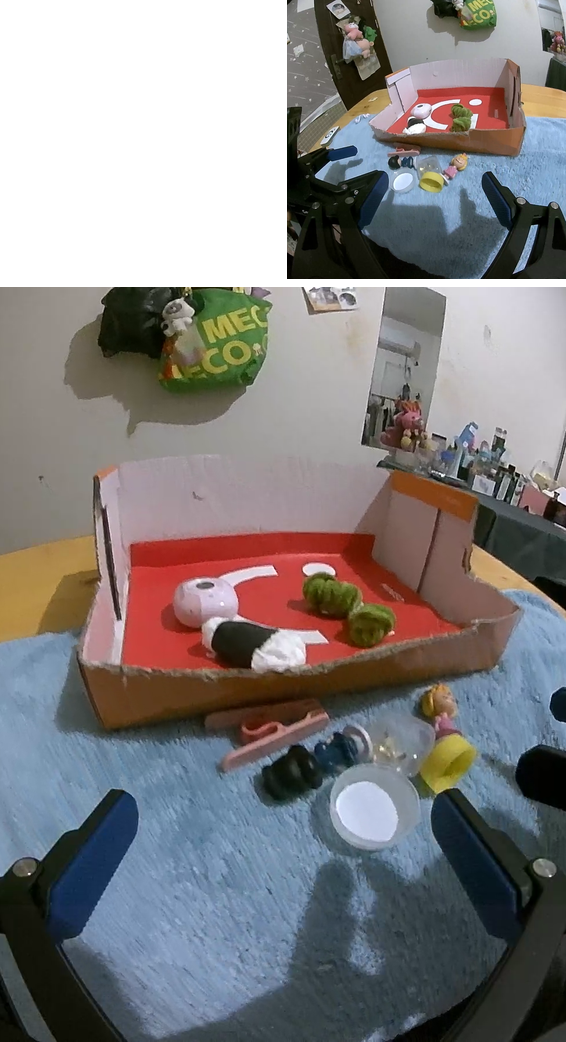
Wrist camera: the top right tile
lens-to-pixel (350, 106) distance: 111.7cm
depth order pixel (454, 249) vs the open cardboard box at pixel (469, 141) - farther: the open cardboard box at pixel (469, 141)
the yellow cap at pixel (431, 176) distance from lens: 15.7cm
far object pixel (496, 72) vs pixel (391, 33): pixel (391, 33)
distance from camera to pixel (378, 83): 141.1cm
distant one of pixel (418, 193), pixel (421, 57): pixel (421, 57)
